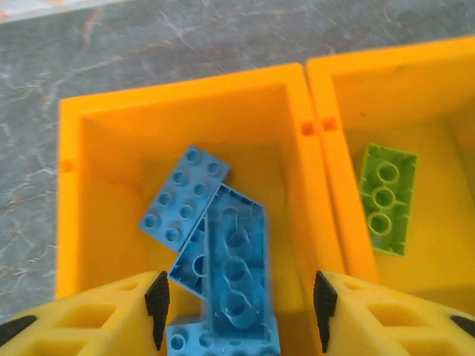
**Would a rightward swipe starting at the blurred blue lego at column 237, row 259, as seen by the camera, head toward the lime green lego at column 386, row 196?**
yes

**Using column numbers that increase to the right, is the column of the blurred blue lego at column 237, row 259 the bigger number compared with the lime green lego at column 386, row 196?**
no

